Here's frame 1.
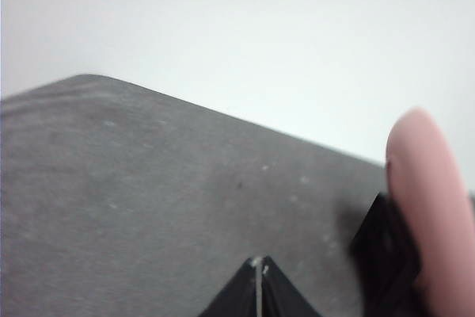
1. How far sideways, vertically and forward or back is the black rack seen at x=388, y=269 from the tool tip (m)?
right 0.116 / down 0.117 / forward 0.174
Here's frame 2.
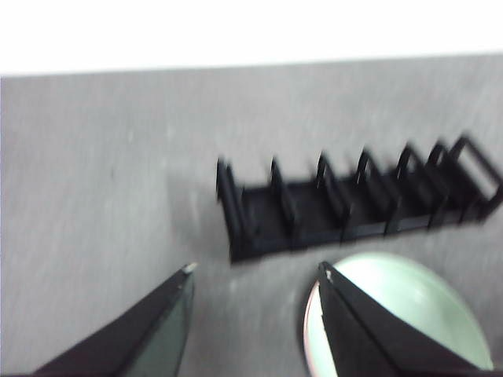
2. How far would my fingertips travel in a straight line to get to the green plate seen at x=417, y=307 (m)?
0.403
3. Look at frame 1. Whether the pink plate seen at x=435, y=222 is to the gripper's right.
yes
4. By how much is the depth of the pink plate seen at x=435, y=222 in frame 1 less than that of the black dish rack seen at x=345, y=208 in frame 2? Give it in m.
0.202
